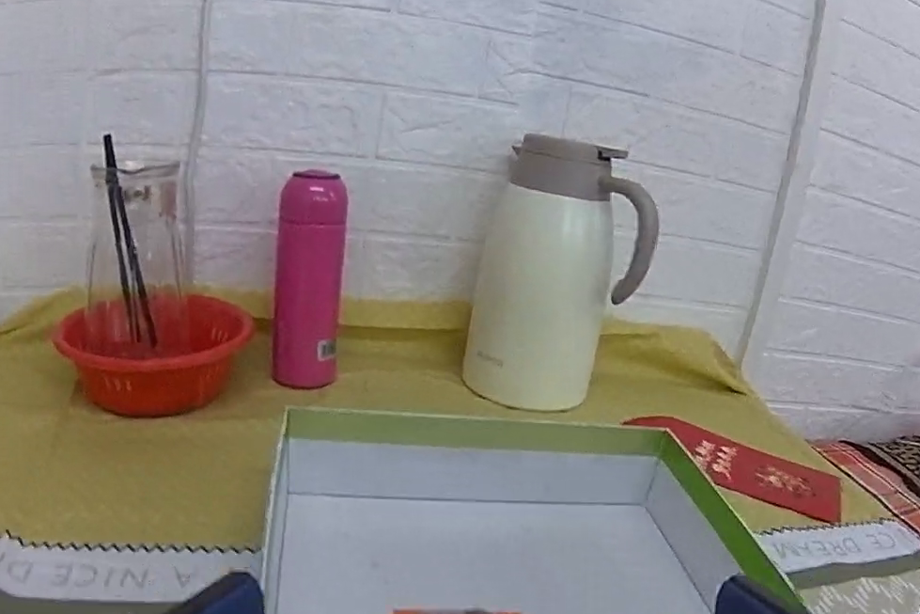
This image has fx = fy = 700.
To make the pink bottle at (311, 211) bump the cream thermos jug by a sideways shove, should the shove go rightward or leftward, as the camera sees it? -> Rightward
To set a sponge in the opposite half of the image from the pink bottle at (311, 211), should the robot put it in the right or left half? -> Right
